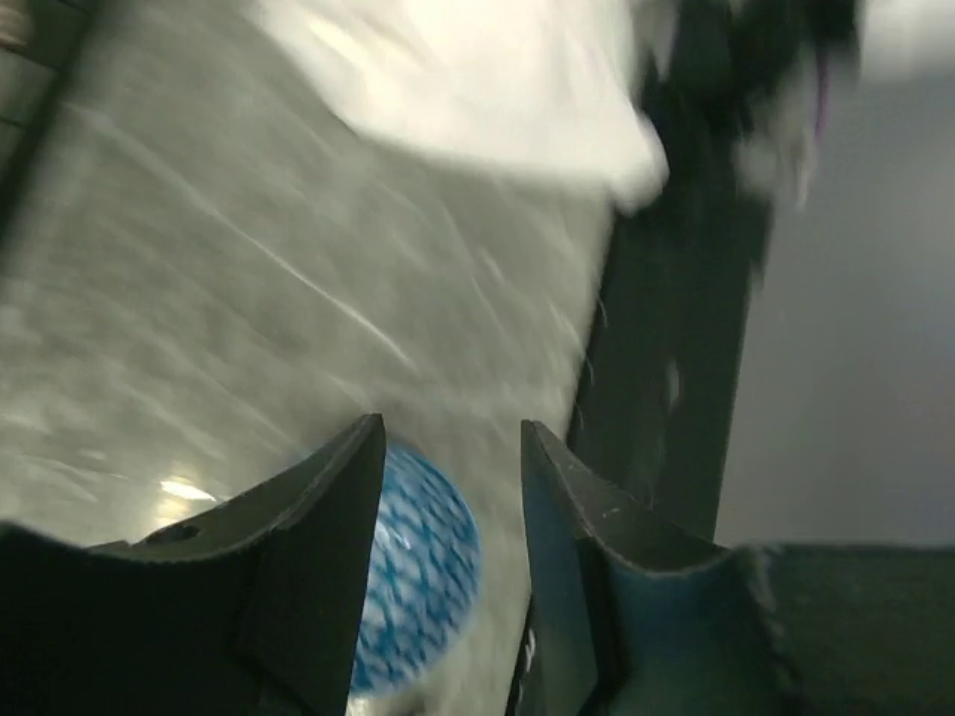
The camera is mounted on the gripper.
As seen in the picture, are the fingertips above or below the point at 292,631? In the picture, the fingertips are above the point at 292,631.
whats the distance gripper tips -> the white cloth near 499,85 12.1 inches away.
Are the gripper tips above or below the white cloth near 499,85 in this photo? The gripper tips appear below the white cloth near 499,85 in the photo.
